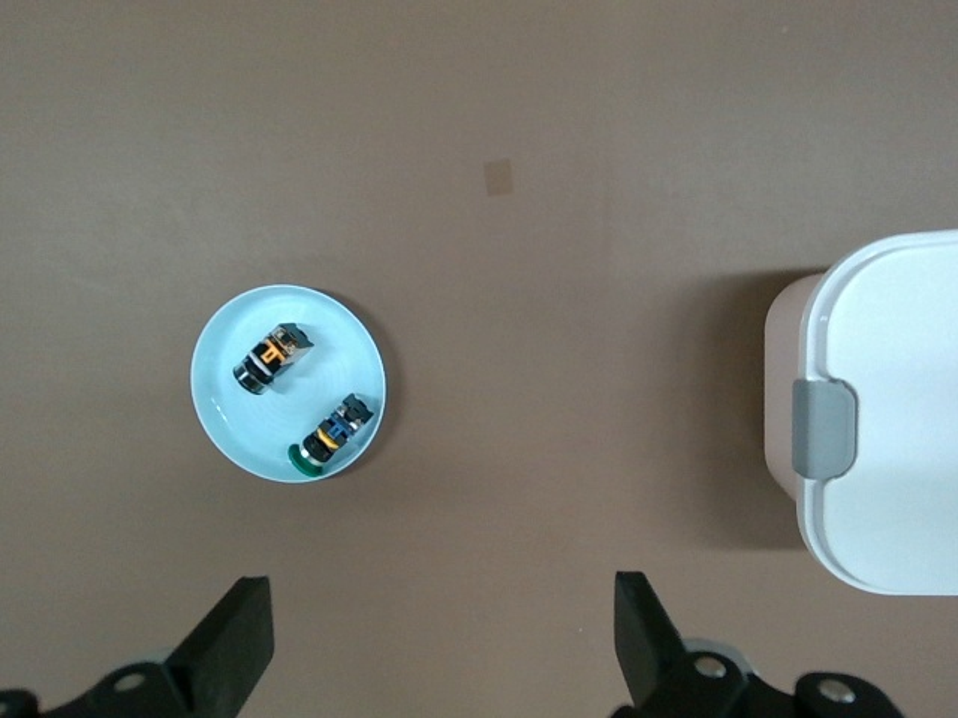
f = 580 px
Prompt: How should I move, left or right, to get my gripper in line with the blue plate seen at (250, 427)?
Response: Left, that's it.

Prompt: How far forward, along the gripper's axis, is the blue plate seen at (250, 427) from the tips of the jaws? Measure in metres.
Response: 0.392 m ahead.

